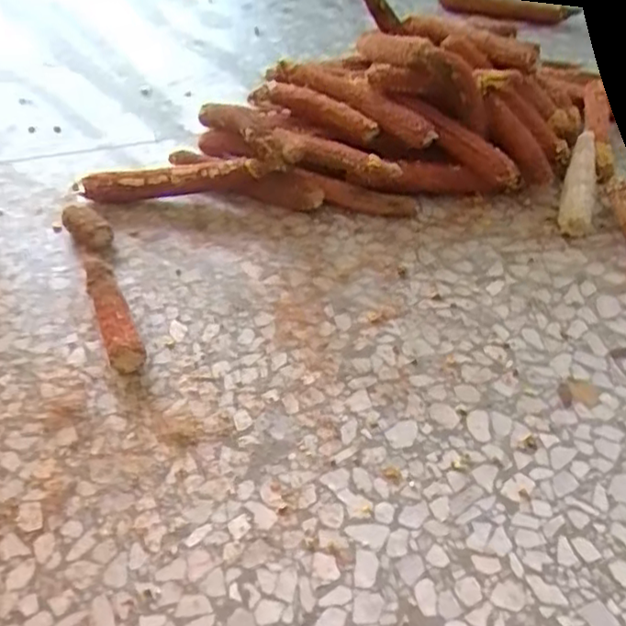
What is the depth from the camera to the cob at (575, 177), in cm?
72.4
